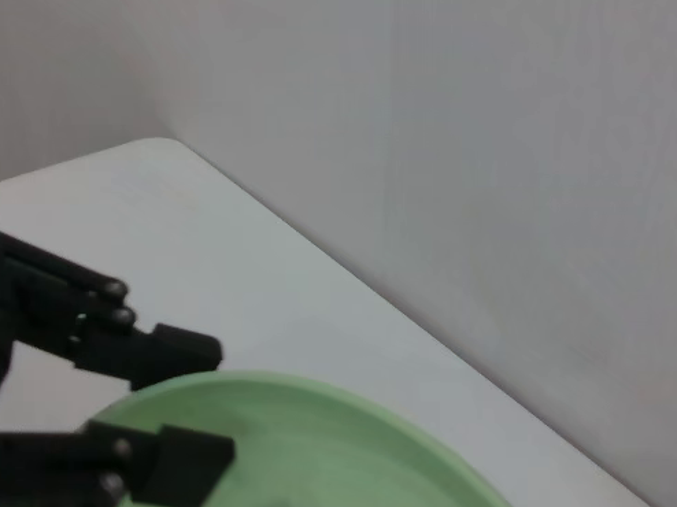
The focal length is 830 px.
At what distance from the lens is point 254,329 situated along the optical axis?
1.772 feet

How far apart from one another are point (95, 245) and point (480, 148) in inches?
11.92

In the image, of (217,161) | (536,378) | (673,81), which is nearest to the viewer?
(673,81)

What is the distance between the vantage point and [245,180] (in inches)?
26.17

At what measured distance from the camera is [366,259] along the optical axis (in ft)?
1.891

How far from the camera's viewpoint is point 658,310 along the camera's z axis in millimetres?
397

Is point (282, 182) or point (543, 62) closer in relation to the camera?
point (543, 62)

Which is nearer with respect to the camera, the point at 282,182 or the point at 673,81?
the point at 673,81

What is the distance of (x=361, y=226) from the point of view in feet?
1.862

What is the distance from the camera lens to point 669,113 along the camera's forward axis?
357 millimetres

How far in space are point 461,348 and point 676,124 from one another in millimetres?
220

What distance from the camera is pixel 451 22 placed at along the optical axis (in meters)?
0.435

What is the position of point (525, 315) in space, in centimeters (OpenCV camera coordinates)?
(10.7, 3.6, 47.1)

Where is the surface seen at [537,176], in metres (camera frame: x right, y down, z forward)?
(0.104, -0.040, 0.427)

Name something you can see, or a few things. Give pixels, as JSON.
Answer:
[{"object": "plate", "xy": [335, 474]}]

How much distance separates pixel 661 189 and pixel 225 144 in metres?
0.382

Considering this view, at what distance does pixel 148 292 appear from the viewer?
0.569 m

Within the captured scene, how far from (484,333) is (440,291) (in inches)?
1.57
